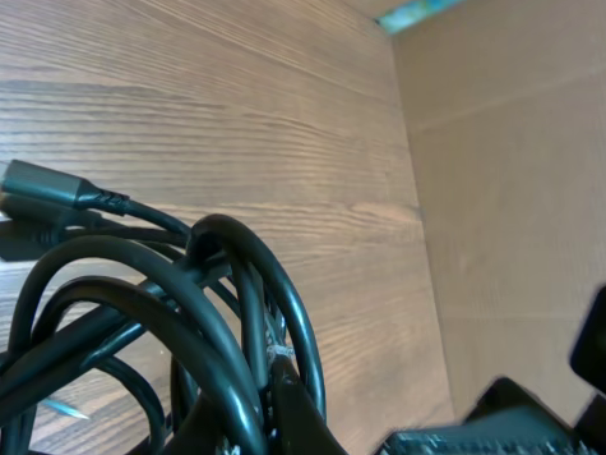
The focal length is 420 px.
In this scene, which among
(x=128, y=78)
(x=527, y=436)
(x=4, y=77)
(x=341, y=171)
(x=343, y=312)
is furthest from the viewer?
(x=341, y=171)

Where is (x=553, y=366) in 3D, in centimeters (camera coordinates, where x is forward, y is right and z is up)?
(73.5, 41.8, -23.3)

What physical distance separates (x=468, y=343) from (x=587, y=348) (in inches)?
27.21

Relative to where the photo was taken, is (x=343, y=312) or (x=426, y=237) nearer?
(x=343, y=312)

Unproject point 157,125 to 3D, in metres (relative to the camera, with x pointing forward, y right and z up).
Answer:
(0.409, -0.148, 0.103)

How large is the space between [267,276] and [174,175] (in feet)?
1.178

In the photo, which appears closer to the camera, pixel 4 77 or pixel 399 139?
pixel 4 77

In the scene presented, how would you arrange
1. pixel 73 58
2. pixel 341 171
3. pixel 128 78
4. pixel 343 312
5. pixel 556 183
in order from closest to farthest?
pixel 73 58
pixel 128 78
pixel 343 312
pixel 341 171
pixel 556 183

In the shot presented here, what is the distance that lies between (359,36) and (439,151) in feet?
0.880

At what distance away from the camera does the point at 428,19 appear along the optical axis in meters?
0.844

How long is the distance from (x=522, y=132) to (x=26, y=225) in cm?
76.0

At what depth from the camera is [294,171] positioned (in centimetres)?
56.8

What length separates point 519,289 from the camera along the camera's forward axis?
0.760 m

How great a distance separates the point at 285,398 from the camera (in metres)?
0.071

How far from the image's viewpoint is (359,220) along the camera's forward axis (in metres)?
0.678

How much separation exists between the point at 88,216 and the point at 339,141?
0.438 m

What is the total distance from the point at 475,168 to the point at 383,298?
0.310m

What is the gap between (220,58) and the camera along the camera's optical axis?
0.493m

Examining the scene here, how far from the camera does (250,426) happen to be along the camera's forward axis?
0.065m

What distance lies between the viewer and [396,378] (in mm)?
688

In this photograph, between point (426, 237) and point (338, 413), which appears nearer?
point (338, 413)

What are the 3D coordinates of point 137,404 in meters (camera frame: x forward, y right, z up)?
(0.350, -0.145, -0.155)

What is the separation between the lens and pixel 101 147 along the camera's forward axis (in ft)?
1.179
